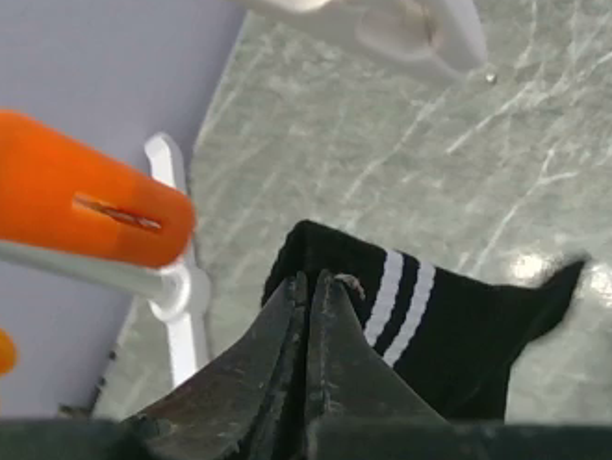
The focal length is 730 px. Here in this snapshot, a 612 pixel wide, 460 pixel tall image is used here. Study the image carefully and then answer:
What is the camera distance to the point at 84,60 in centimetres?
72.4

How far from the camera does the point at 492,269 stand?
50.8 centimetres

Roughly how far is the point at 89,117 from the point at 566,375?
52.0 centimetres

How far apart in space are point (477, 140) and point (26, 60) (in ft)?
1.396

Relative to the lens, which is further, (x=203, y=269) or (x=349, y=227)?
(x=203, y=269)

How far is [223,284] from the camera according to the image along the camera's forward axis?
0.692 m

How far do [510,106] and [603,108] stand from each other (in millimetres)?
71

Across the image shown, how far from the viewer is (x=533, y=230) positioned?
0.495 metres

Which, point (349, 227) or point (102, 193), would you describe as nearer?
point (102, 193)

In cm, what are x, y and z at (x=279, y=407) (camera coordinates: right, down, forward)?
(-0.3, 2.1, 8.6)

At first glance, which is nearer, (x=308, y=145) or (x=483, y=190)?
(x=483, y=190)

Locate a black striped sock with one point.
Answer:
(446, 321)

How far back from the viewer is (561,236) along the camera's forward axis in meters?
0.481

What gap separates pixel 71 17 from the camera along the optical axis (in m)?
0.705

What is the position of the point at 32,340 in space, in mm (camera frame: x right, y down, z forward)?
(-276, 111, 752)

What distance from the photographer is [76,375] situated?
0.796 metres

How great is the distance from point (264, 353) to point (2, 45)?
65.5 centimetres

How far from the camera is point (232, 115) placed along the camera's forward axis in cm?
75.7
